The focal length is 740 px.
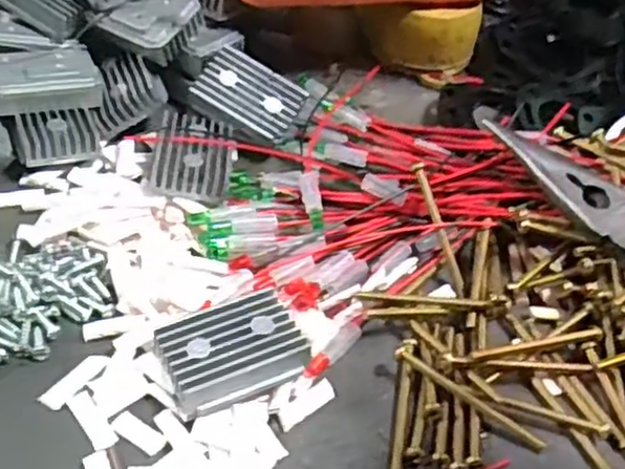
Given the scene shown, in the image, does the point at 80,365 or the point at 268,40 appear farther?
the point at 268,40

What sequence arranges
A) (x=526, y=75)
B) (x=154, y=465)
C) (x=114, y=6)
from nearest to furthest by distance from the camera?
(x=154, y=465) < (x=114, y=6) < (x=526, y=75)

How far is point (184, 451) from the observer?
22.9 cm

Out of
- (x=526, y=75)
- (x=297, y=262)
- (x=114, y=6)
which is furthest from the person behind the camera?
(x=526, y=75)

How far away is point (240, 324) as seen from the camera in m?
0.25

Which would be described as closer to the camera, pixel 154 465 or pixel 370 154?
pixel 154 465

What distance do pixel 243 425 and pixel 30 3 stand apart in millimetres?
214

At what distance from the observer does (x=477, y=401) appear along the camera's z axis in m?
0.25

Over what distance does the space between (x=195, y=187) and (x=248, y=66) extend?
68 millimetres

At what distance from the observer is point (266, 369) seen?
0.785ft

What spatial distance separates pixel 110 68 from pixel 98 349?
141 millimetres

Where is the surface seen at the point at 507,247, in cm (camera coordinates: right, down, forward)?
(8.1, 0.5, 31.5)

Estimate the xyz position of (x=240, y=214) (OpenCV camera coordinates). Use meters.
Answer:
(-0.027, -0.007, 0.279)

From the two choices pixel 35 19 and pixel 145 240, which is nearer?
pixel 145 240

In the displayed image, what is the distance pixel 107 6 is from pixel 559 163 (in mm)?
202

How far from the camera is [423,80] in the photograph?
0.38 m

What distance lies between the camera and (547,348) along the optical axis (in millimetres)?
273

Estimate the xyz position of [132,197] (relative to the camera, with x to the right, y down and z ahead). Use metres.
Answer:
(-0.071, -0.015, 0.292)

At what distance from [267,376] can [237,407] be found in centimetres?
1.4

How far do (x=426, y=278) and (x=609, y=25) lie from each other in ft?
0.66

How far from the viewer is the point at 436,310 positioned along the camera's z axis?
27.9 cm

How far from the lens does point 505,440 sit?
0.820ft

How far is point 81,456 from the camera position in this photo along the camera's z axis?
22.5 cm
